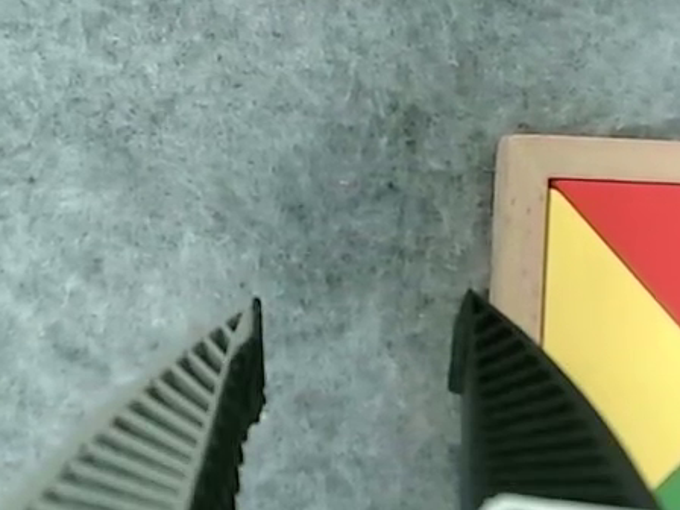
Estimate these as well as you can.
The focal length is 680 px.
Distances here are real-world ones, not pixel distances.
- Determine the distance from the point at column 275, row 216 to the point at column 352, row 371. Tell me briefly.
- About 1.5 in, straight-line.
- is the point at column 190, row 91 closer than 11 in to the camera
Write 1 for yes and 0 for no.
- 1
- does the point at column 500, row 137 exceed 3.7 in in distance from the camera
Write 1 for yes and 0 for no.
- 1
